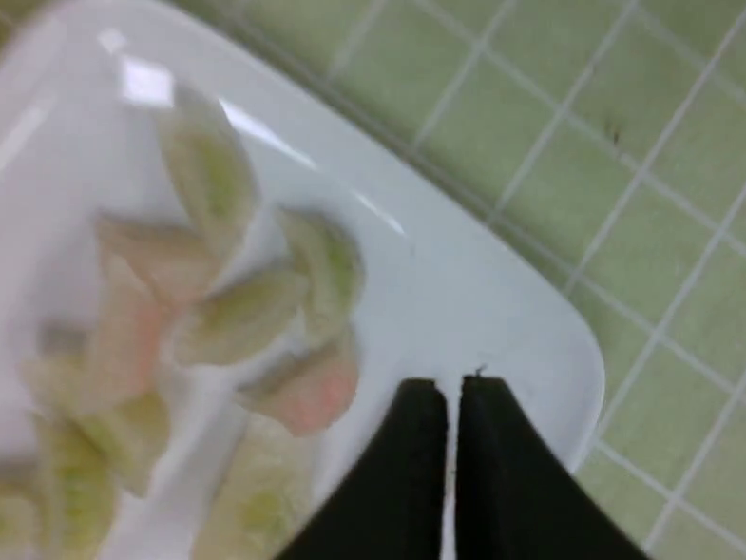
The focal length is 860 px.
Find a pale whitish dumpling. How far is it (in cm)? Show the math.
Position in the image: (235, 323)
Edges: (174, 357), (308, 285)
Size in the image = sqrt((308 - 174)**2 + (357 - 285)**2) = 152 px
Actual size ~ 5.3 cm
Distance = focal length * actual size / size in the image = 860 * 5.3 / 152 = 30.0 cm
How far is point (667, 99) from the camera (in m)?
0.364
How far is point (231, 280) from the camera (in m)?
0.311
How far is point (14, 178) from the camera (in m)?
0.289
